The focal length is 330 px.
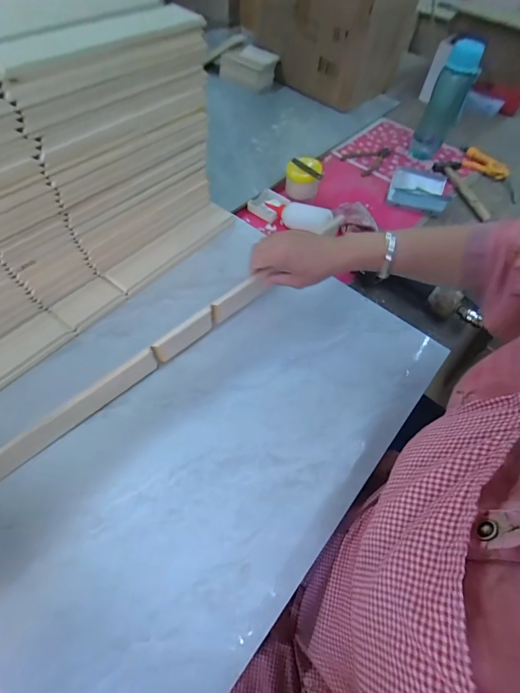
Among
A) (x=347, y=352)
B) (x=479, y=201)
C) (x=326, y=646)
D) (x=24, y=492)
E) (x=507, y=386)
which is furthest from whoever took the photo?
(x=479, y=201)

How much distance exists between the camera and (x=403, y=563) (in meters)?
0.212

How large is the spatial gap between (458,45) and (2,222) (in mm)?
939

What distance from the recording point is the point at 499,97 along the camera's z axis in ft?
3.319

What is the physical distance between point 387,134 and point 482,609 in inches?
43.50

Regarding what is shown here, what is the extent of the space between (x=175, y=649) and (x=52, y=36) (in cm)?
68.2

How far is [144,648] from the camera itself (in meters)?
0.336

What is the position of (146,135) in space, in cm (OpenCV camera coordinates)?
(-17.0, -31.7, 49.9)

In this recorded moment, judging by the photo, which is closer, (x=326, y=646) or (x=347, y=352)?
(x=326, y=646)

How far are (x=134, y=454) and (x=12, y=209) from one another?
0.338 m

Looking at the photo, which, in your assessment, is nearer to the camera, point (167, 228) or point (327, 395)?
point (327, 395)

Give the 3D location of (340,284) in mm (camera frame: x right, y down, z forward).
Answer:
(150, -115, 618)

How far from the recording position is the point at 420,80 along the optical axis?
135.4 centimetres

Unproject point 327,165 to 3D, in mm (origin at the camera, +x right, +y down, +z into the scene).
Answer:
(172, -461, 845)

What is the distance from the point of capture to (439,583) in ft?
0.602

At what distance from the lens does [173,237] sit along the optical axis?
623 mm

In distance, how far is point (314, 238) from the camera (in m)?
0.449

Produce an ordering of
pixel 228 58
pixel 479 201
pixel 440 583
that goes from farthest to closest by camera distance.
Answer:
1. pixel 228 58
2. pixel 479 201
3. pixel 440 583

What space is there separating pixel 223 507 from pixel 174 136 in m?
0.555

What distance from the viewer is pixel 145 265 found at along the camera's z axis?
0.582 m

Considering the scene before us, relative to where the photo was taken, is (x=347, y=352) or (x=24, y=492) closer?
(x=24, y=492)

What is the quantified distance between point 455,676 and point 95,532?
375 millimetres

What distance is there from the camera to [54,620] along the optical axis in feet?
1.125
